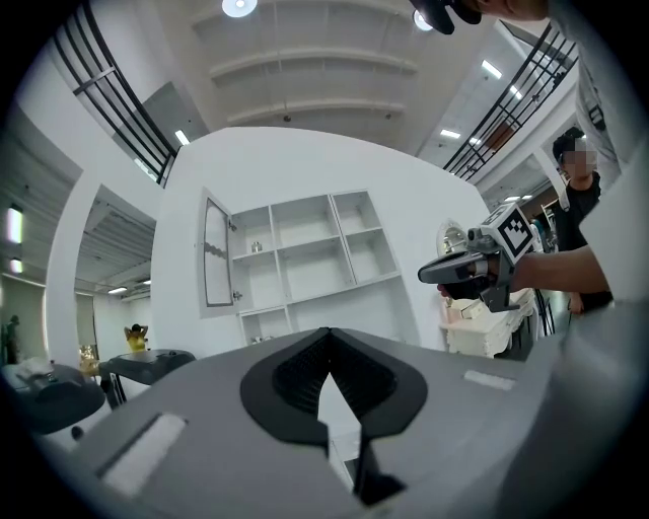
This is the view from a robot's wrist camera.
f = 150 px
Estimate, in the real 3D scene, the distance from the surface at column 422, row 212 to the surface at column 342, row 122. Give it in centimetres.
Roughly 359.9 centimetres.
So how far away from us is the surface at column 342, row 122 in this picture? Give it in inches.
Estimated at 123.8 inches.
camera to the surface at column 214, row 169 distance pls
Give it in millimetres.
1270 millimetres from the camera.
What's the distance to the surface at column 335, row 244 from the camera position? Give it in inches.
That's 40.6 inches.
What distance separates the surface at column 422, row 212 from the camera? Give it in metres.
Around 1.288 metres.
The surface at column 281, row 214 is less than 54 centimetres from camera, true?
No
